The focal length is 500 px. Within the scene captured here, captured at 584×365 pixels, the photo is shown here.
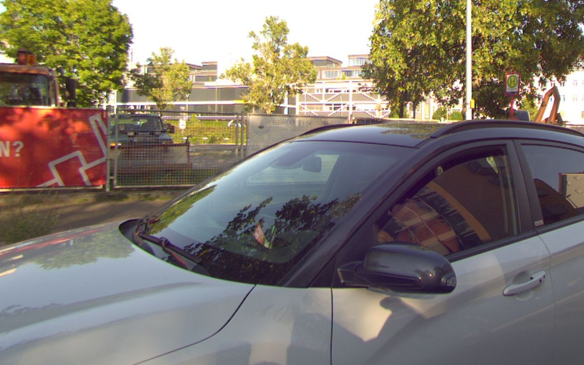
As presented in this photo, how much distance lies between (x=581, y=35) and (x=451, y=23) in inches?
171

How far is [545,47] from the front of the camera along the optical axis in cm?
1652

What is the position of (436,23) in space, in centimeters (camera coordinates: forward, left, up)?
(1546, -464, 492)

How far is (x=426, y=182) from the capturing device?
3735 mm

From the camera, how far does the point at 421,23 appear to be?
15.6 m

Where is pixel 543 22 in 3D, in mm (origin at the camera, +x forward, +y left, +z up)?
(13820, -7424, 4515)

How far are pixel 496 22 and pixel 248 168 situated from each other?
1460 centimetres

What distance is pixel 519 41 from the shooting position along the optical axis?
46.7ft

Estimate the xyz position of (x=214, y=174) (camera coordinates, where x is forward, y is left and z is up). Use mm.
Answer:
(2846, 414, 48)

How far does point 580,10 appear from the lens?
13.5 meters

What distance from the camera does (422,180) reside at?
3.58 m

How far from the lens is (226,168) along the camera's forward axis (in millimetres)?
2833

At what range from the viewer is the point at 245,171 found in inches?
101

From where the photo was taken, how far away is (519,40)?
1425cm
